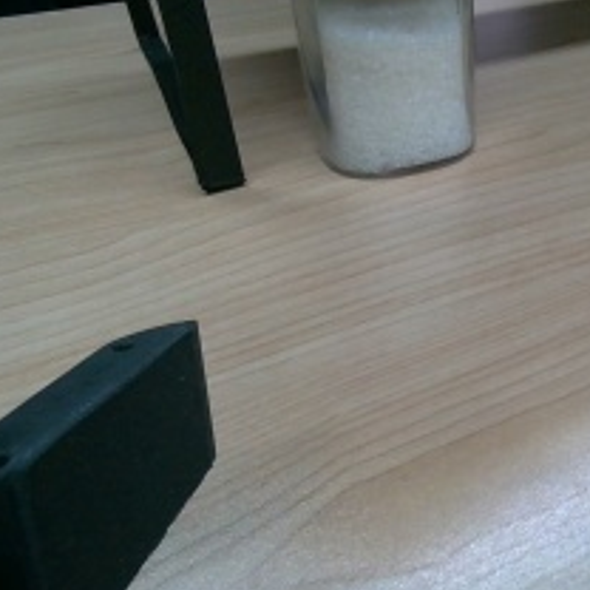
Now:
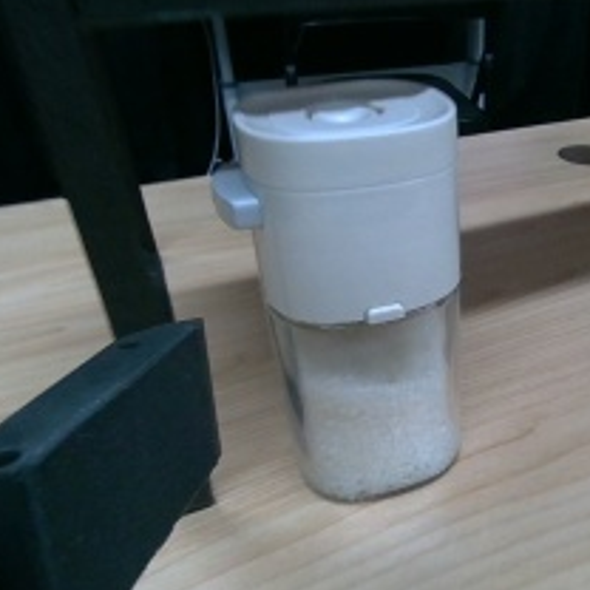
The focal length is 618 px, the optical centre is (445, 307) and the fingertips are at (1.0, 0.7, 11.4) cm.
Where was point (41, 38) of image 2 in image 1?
out of view
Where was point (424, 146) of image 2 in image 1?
out of view
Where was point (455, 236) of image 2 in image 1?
out of view
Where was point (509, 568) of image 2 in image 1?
[529, 209]
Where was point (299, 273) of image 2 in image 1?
out of view
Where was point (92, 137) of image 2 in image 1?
out of view
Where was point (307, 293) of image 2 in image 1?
out of view
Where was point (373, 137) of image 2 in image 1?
out of view
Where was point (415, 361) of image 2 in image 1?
[430, 9]
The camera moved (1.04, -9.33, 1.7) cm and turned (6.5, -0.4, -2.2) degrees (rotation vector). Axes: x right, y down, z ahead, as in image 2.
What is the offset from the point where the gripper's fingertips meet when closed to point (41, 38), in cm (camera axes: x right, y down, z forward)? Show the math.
In image 1: out of view, so can't triangulate
Estimated depth ≈ 13.6 cm
Right of the camera = (x − centre x) × depth / focal length = (41 − 445) × 13.6 / 618 = -8.9 cm
Down from the camera = (y − centre y) × depth / focal length = (38 − 307) × 13.6 / 618 = -5.9 cm
From the fingertips = (right, down, depth) − fingertips = (-8.9, -5.9, 13.6) − (1.0, 0.7, 11.4) = (-9.9, -6.6, 2.2) cm
Is that point where the fingertips would close? no
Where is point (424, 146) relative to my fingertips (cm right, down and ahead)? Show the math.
In image 1: out of view, so can't triangulate
Estimated depth ≈ 16.9 cm
Right of the camera = (x − centre x) × depth / focal length = (424 − 445) × 16.9 / 618 = -0.6 cm
Down from the camera = (y − centre y) × depth / focal length = (146 − 307) × 16.9 / 618 = -4.4 cm
From the fingertips = (right, down, depth) − fingertips = (-0.6, -4.4, 16.9) − (1.0, 0.7, 11.4) = (-1.6, -5.1, 5.5) cm
Is that point where the fingertips would close? no
